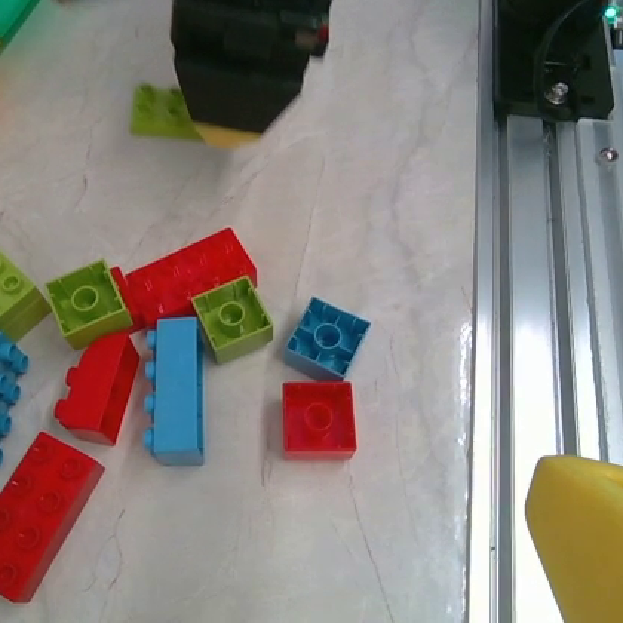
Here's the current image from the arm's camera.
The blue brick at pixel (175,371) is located 17.7 centimetres from the end effector's fingertips.
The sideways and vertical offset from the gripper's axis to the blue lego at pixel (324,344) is 4.6 centimetres to the right and 9.0 centimetres down.
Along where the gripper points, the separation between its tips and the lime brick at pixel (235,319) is 19.1 centimetres.
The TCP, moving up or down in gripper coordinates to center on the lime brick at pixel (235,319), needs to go 8.3 centimetres down.
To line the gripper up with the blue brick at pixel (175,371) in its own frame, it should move 2.6 centimetres to the left and 8.7 centimetres down.
